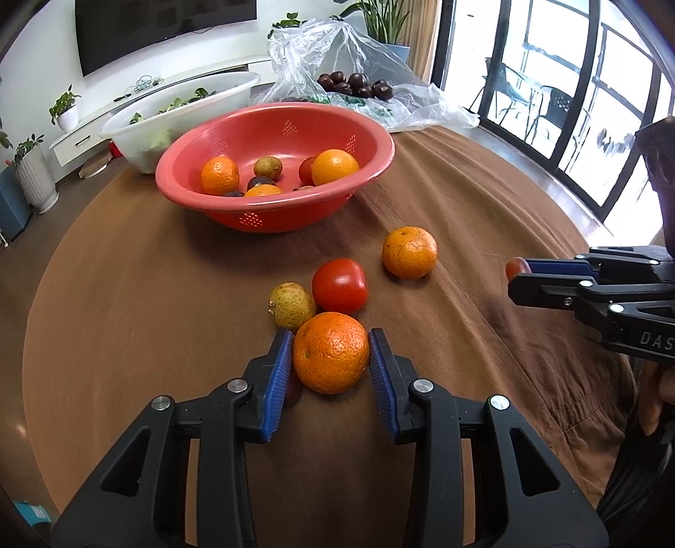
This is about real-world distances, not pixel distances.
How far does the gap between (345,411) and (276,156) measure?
25.4 cm

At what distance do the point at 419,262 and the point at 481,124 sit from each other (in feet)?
8.220

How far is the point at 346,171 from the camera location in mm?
185

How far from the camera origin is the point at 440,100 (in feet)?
0.858

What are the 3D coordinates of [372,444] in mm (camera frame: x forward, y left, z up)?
(111, -22, -89)

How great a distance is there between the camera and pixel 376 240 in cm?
19.6

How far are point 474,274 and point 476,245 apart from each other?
3.4cm

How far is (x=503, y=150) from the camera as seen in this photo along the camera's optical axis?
5.038 ft

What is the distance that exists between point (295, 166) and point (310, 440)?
0.796ft

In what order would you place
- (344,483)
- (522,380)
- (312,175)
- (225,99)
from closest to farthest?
1. (344,483)
2. (522,380)
3. (312,175)
4. (225,99)

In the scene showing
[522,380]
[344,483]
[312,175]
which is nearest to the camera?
[344,483]

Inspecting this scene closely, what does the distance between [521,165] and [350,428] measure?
210.6 centimetres

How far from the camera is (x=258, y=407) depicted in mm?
68

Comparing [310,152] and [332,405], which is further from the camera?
[310,152]

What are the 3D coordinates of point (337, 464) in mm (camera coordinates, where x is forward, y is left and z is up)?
(104, -4, -97)

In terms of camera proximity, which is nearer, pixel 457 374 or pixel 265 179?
pixel 457 374

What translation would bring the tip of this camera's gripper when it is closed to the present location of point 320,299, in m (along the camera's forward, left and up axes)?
(0.012, 0.005, 0.019)

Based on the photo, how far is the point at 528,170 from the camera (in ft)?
4.574

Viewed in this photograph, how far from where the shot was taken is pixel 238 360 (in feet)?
0.448

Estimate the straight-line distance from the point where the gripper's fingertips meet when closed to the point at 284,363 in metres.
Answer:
0.038

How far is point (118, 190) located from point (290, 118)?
243mm

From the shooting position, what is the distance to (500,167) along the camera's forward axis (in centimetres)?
30.5

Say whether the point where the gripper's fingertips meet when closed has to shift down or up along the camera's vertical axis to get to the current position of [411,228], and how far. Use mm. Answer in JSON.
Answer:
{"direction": "up", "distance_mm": 63}

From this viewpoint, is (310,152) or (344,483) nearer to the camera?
(344,483)

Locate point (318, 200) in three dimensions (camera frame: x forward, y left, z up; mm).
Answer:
(140, 6, 39)

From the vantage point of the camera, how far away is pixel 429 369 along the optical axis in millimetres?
135

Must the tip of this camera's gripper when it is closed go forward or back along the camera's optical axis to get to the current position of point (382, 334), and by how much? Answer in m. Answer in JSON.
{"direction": "back", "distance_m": 0.019}
